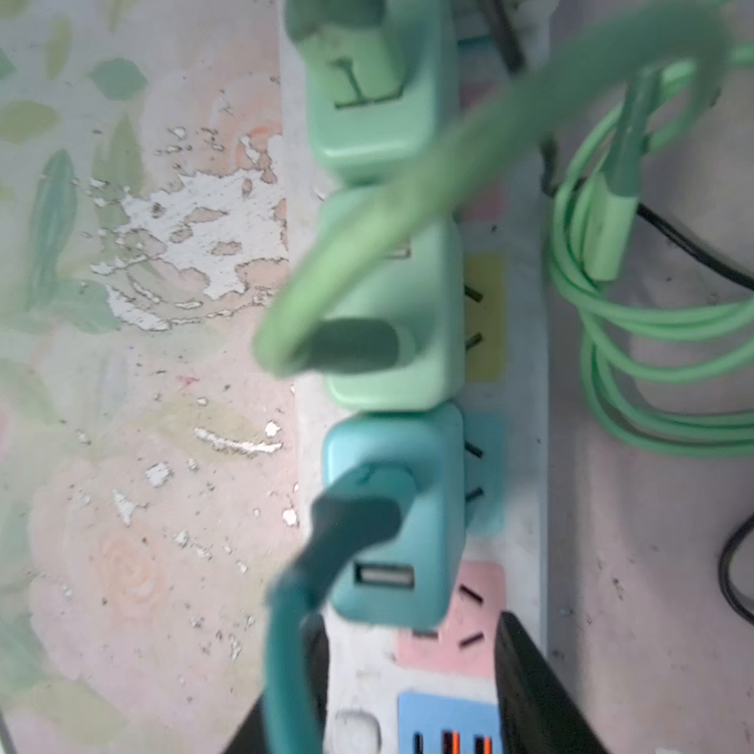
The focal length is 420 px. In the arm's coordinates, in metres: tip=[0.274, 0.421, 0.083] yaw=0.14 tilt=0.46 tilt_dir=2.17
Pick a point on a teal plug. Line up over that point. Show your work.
Teal plug: at (392, 587)
Spot straight below the gripper: (438, 527)
Error right in the image ≈ 0.001 m
Error up in the image ≈ 0.014 m (as if seen from straight overhead; perspective puts the point's pixel below the landing spot)
Image right, in the arm's axes = (cos(yaw), sin(yaw)) = (cos(0.14), sin(0.14)) = (0.990, 0.140)
Image up, in the arm's axes = (-sin(yaw), cos(yaw)) = (-0.140, 0.990)
Move = error right × image right + error up × image up = 0.001 × (0.990, 0.140) + 0.014 × (-0.140, 0.990) = (-0.001, 0.014) m
Target = tip + move = (0.274, 0.421) + (-0.001, 0.014) = (0.273, 0.435) m
Distance to move = √((-0.001)² + 0.014²) = 0.014 m
Lined up already (within 0.02 m)? 0.014 < 0.02, so yes
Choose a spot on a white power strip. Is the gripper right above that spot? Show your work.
White power strip: at (388, 663)
Spot straight below the gripper: (438, 527)
Error right in the image ≈ -0.012 m
Error up in the image ≈ -0.033 m
Image right, in the arm's axes = (cos(yaw), sin(yaw)) = (cos(0.14), sin(0.14)) = (0.990, 0.140)
Image up, in the arm's axes = (-sin(yaw), cos(yaw)) = (-0.140, 0.990)
Move = error right × image right + error up × image up = -0.012 × (0.990, 0.140) + (-0.033) × (-0.140, 0.990) = (-0.007, -0.034) m
Target = tip + move = (0.274, 0.421) + (-0.007, -0.034) = (0.267, 0.387) m
Distance to move = √((-0.007)² + (-0.034)²) = 0.035 m
Lined up (within 0.02 m)? 0.035 ≥ 0.02, so no
